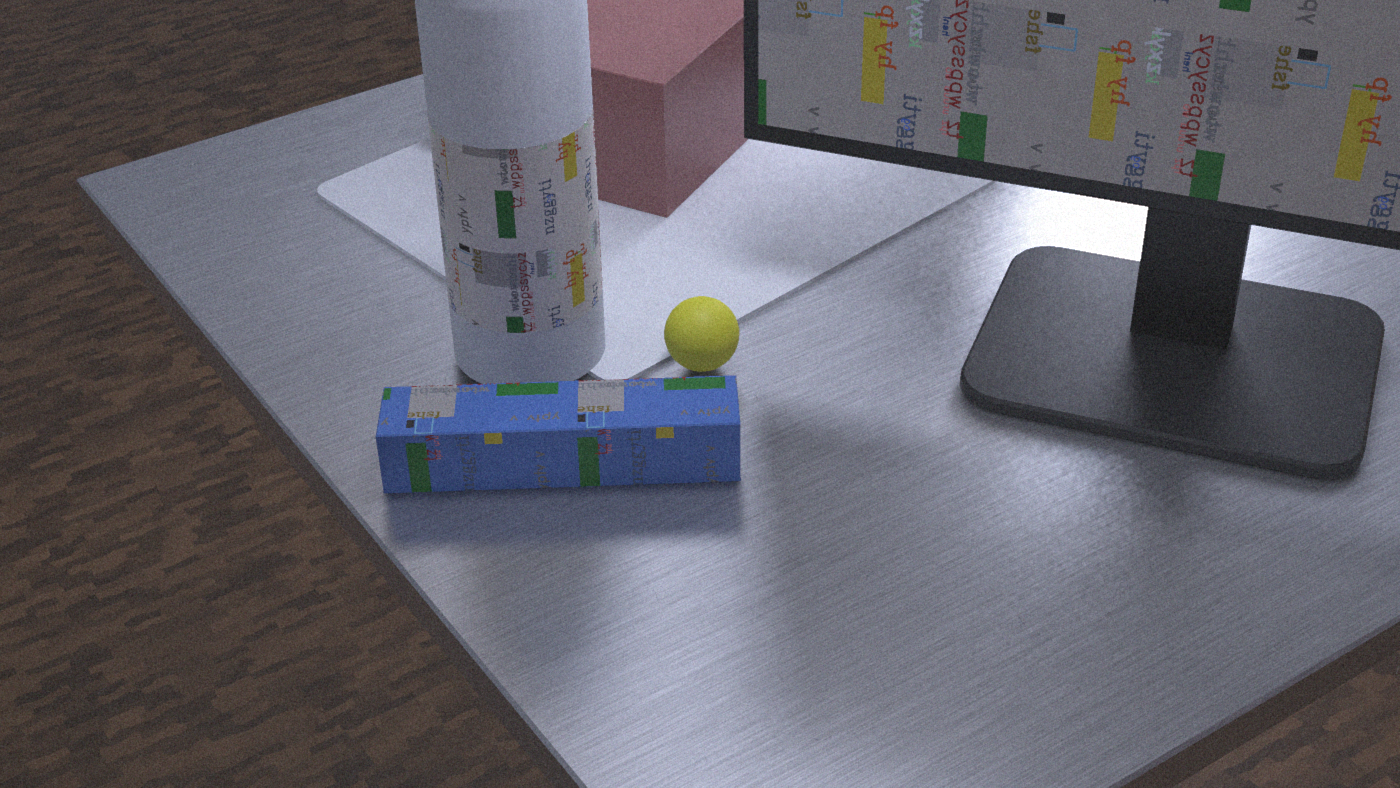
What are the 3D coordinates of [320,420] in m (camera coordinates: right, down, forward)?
(-0.211, 0.015, 1.062)

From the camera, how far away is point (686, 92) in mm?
1199

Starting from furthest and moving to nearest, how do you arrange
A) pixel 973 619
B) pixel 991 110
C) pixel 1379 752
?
1. pixel 1379 752
2. pixel 991 110
3. pixel 973 619

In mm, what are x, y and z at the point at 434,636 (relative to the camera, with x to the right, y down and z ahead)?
(-133, 121, 953)

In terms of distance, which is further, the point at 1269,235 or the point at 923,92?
the point at 1269,235

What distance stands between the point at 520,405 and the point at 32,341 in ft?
5.403

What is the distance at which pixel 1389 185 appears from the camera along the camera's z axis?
3.230 ft

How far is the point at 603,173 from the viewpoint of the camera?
4.032 ft

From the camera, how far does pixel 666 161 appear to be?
120.0 cm

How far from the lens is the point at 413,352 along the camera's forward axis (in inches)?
43.85

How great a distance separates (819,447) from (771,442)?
0.026m

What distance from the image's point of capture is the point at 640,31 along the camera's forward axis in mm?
1227

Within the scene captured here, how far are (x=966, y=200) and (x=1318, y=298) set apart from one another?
0.234m

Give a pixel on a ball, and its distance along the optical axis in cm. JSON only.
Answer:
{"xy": [701, 333], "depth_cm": 106.0}

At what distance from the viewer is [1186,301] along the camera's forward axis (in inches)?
42.43

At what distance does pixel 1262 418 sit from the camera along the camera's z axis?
1.035m

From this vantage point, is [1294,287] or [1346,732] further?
[1346,732]

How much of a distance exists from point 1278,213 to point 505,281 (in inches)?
16.33
